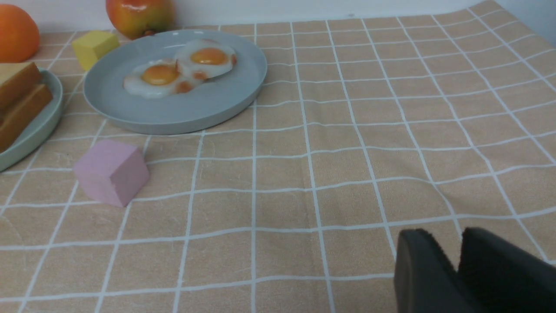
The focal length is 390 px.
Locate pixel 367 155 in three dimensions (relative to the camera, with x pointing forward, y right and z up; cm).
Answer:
(33.8, 7.0, 0.7)

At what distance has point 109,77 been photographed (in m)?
0.428

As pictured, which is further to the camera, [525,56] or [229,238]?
[525,56]

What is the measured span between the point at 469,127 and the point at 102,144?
315mm

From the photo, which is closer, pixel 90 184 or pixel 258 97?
pixel 90 184

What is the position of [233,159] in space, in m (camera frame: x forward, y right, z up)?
(0.341, -0.046, 0.004)

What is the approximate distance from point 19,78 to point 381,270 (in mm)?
366

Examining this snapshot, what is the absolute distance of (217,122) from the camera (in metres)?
0.371

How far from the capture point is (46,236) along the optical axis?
286 millimetres

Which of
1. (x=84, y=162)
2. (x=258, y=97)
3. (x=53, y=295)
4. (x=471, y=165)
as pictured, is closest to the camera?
(x=53, y=295)

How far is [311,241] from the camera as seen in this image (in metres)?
0.276

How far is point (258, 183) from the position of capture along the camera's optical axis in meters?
0.319

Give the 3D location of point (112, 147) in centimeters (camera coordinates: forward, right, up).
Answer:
(30.3, -13.3, 1.2)

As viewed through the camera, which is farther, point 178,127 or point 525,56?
point 525,56

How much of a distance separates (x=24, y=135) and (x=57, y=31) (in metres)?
0.241

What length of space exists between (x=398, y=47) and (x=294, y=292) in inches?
13.67

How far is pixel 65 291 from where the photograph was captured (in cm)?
25.4

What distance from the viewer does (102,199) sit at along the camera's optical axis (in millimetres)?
304

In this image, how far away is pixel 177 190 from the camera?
315mm

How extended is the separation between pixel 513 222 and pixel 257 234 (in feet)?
0.601

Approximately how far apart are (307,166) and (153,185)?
0.417ft

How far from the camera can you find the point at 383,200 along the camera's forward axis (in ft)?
0.988

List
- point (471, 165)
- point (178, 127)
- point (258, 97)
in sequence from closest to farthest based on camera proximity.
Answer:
1. point (471, 165)
2. point (178, 127)
3. point (258, 97)
